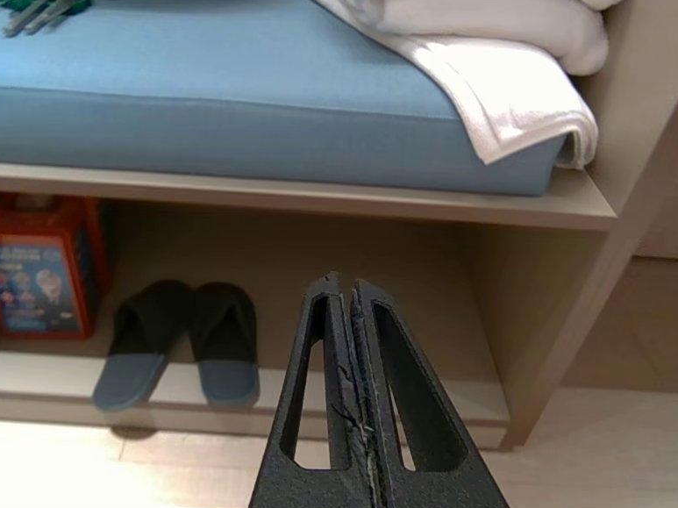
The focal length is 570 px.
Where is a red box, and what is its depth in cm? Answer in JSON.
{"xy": [30, 245], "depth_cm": 77.0}
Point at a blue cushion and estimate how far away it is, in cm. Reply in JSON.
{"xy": [217, 87], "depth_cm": 55.2}
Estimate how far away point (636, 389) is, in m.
0.973
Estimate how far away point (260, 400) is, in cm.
81.9
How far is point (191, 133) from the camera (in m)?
0.565
